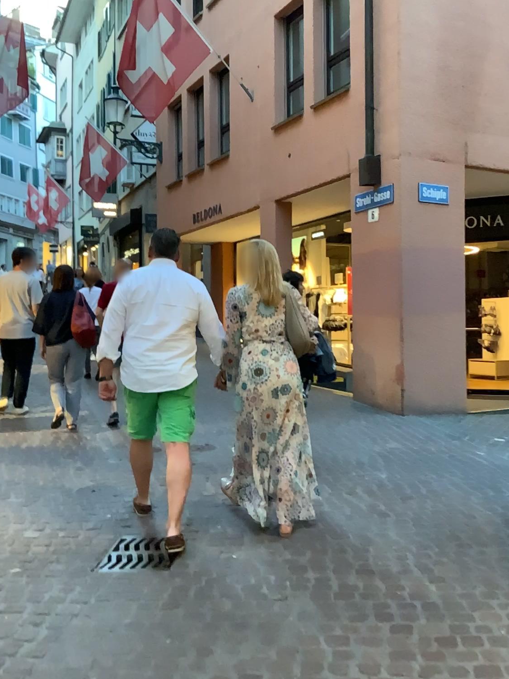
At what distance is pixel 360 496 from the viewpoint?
15.3ft

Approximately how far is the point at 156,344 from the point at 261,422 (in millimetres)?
748

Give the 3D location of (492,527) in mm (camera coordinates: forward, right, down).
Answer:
(4037, 1329, 1049)

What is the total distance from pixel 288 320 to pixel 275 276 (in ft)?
0.89

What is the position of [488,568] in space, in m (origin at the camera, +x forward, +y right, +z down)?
(3.47, 1.12, 1.09)

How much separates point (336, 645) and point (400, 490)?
212 centimetres

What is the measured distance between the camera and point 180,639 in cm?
288

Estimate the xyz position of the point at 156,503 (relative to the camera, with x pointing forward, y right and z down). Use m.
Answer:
(4.08, -0.54, 0.91)

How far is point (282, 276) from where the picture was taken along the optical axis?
422cm

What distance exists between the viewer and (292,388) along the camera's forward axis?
4.12 m

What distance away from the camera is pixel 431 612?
9.92ft

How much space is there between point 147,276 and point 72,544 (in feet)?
4.95

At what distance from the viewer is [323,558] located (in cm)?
369

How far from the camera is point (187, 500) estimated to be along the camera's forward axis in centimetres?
474

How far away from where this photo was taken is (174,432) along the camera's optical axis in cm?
403

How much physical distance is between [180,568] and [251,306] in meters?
1.47

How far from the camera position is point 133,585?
343 cm

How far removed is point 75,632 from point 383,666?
1238mm
